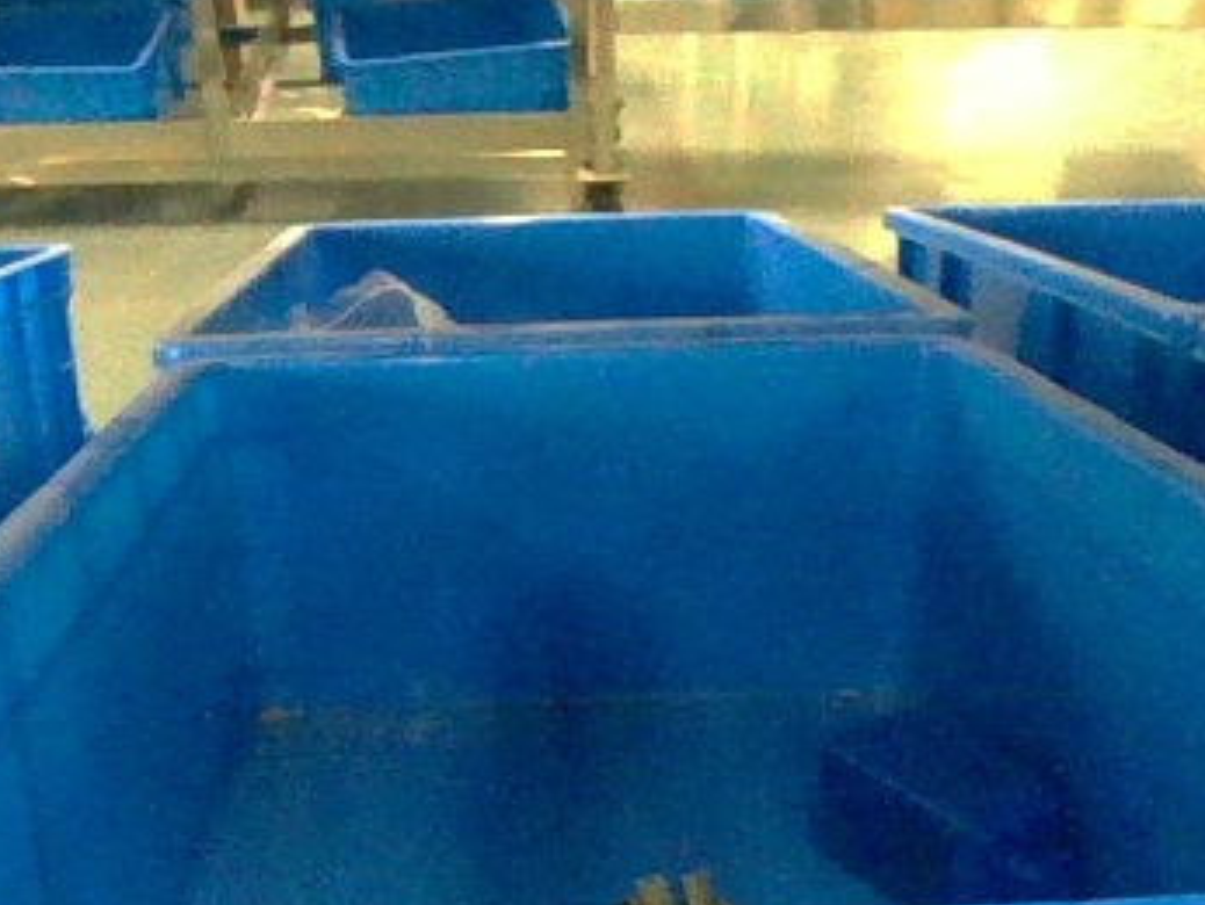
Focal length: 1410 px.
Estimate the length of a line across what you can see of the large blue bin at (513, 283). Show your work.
Physical size ≈ 33.9 cm
Edge pixels: (218, 295), (879, 269)
Size in pixels = √((879 - 218)² + (295 - 269)²) = 662 px
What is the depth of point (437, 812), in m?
0.538
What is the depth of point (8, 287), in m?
0.875
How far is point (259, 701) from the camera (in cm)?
60.2
